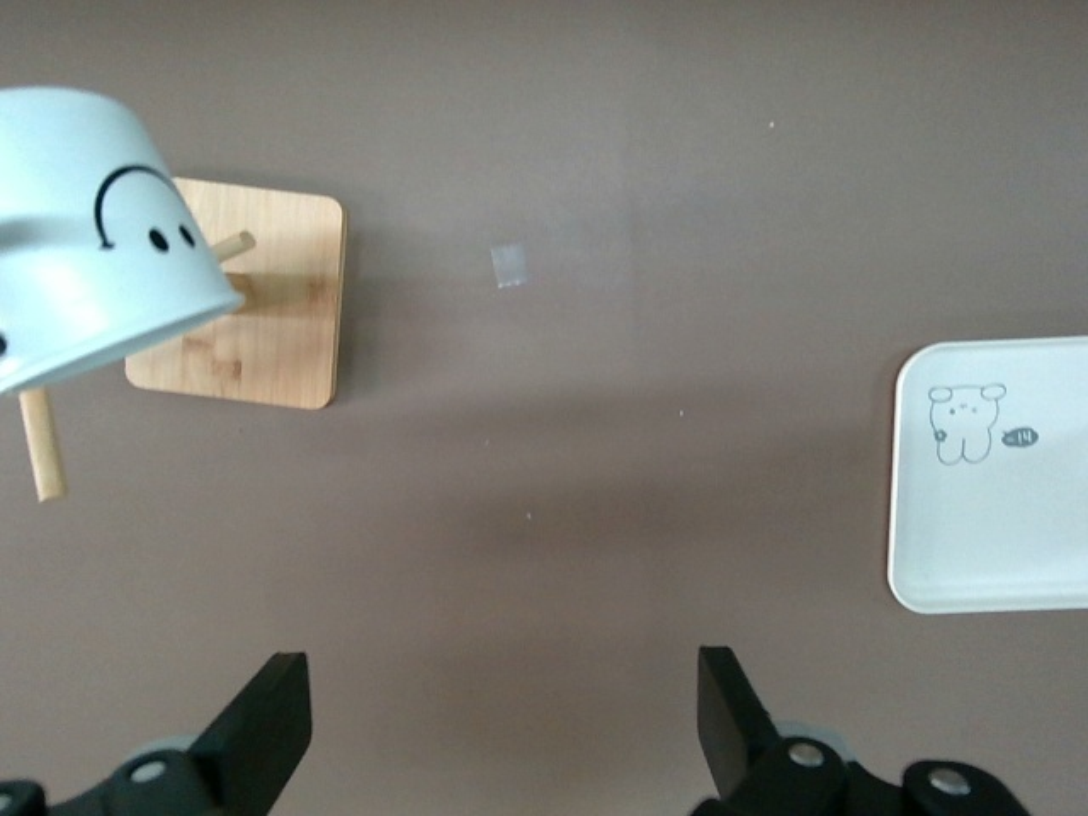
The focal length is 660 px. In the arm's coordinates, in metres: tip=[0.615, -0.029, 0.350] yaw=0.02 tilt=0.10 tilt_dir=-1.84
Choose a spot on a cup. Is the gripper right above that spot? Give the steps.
Cup: at (85, 238)
Where the gripper would land: (549, 409)
Error right in the picture ≈ -0.151 m
Error up in the picture ≈ 0.114 m
Picture right, in the arm's axes = (cos(yaw), sin(yaw)) = (cos(0.02), sin(0.02)) = (1.000, 0.020)
Picture up, in the arm's axes = (-sin(yaw), cos(yaw)) = (-0.020, 1.000)
Move = error right × picture right + error up × picture up = -0.151 × (1.000, 0.020) + 0.114 × (-0.020, 1.000) = (-0.153, 0.111) m
New position = tip + move = (0.615, -0.029) + (-0.153, 0.111) = (0.462, 0.082) m
Distance to move = √((-0.153)² + 0.111²) = 0.189 m
Lined up (within 0.02 m)? 0.189 ≥ 0.02, so no
